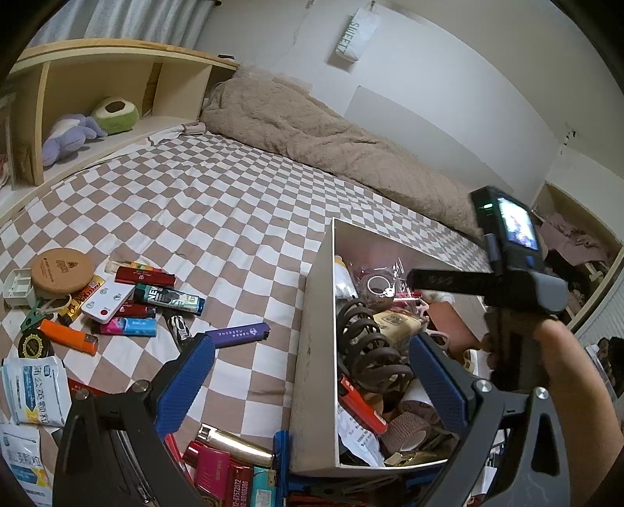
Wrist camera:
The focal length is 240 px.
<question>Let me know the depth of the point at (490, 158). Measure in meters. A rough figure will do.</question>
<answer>0.99 metres</answer>
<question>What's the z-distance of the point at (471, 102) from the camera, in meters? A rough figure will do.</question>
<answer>0.82 metres</answer>
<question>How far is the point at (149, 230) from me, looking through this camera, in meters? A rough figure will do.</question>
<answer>0.31 metres</answer>
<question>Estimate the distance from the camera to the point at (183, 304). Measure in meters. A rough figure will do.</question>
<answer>0.24 metres</answer>
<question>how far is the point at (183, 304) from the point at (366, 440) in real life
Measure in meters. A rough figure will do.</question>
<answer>0.23 metres</answer>
